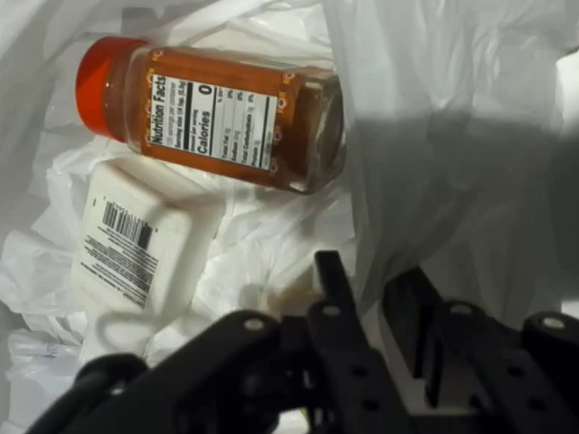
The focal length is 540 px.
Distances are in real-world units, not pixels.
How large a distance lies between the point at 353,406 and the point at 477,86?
0.121 meters

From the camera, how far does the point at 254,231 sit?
243 mm

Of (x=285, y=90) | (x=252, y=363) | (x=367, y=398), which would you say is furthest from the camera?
(x=285, y=90)

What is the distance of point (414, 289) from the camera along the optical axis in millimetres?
146

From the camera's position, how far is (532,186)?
0.637ft

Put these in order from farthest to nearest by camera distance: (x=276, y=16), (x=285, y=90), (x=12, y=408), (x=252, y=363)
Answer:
1. (x=12, y=408)
2. (x=276, y=16)
3. (x=285, y=90)
4. (x=252, y=363)

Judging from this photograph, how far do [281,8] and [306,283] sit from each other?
4.44 inches

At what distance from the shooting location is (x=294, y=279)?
0.235m

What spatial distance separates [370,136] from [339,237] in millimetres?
72

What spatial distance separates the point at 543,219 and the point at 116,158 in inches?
7.16

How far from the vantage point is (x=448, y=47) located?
0.167 metres

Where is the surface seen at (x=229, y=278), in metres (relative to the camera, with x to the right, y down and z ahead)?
(-0.028, 0.029, 0.252)

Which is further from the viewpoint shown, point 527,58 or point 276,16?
point 276,16

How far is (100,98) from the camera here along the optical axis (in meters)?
0.224

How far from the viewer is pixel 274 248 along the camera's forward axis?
239mm

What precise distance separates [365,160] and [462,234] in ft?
0.154

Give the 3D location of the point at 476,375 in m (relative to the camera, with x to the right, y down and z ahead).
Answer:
(0.033, 0.028, 0.099)

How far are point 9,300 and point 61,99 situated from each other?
0.111 meters

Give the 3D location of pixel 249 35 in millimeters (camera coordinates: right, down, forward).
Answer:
(-17, -75, 223)

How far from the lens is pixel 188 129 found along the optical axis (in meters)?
0.209

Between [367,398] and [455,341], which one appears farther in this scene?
[455,341]

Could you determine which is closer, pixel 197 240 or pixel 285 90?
pixel 285 90

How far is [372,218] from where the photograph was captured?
0.162 m
